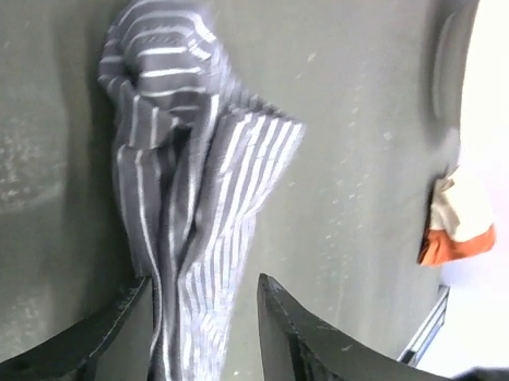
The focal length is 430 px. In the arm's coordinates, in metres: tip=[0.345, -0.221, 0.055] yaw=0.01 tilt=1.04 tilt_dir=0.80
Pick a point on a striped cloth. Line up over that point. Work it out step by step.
Striped cloth: at (203, 150)
Spot straight below the gripper: (191, 283)
Error right in the image ~ 0.001 m
Error up in the image ~ 0.047 m
Image right, in the arm's axes = (cos(yaw), sin(yaw)) = (cos(0.01), sin(0.01)) = (1.000, 0.010)
Image up, in the arm's axes = (-sin(yaw), cos(yaw)) = (-0.010, 1.000)
Move = error right * image right + error up * image up = 0.001 * (1.000, 0.010) + 0.047 * (-0.010, 1.000) = (0.001, 0.047) m
New position = tip + move = (0.345, -0.221) + (0.001, 0.047) = (0.346, -0.174) m
Length of the move = sqrt(0.001**2 + 0.047**2) = 0.047 m
Lined up to begin with (within 0.02 m)? 0.047 >= 0.02, so no
